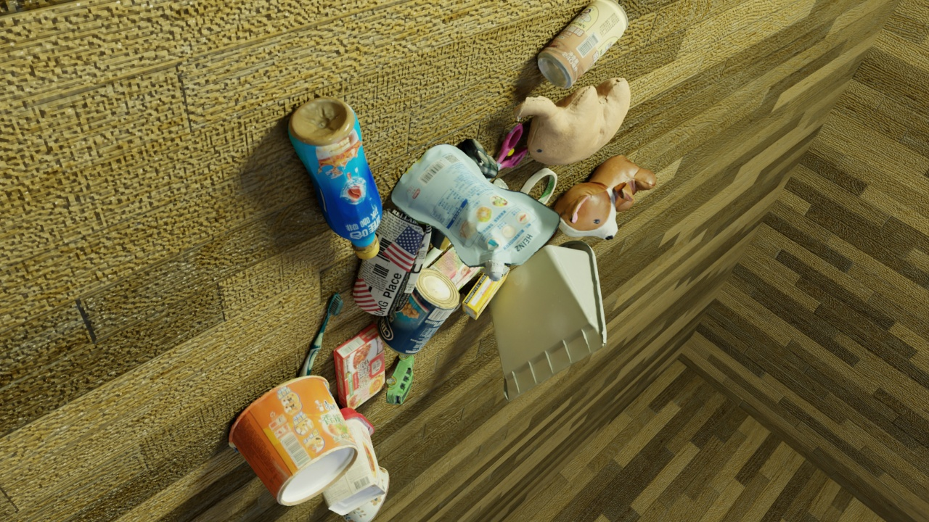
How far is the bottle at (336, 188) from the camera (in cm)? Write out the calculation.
Opposite edges: (306, 102), (375, 256)
True span ~ 17.6 cm
Span in the image = sqrt((375 - 306)**2 + (256 - 102)**2) = 169 px
Focal length ~ 670 px
Depth = focal length * true span / span in the image = 670 * 17.6 / 169 = 69.8 cm
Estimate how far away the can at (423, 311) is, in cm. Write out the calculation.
Opposite edges: (448, 278), (389, 347)
True span ~ 12.8 cm
Span in the image = sqrt((448 - 389)**2 + (347 - 278)**2) = 91 px
Depth = focal length * true span / span in the image = 670 * 12.8 / 91 = 94.2 cm
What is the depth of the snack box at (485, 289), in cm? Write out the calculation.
Opposite edges: (506, 267), (470, 317)
True span ~ 10.1 cm
Span in the image = sqrt((506 - 470)**2 + (317 - 267)**2) = 62 px
Depth = focal length * true span / span in the image = 670 * 10.1 / 62 = 109.1 cm
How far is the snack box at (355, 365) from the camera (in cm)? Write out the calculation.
Opposite edges: (375, 324), (342, 406)
True span ~ 13.4 cm
Span in the image = sqrt((375 - 342)**2 + (406 - 324)**2) = 88 px
Depth = focal length * true span / span in the image = 670 * 13.4 / 88 = 102.0 cm
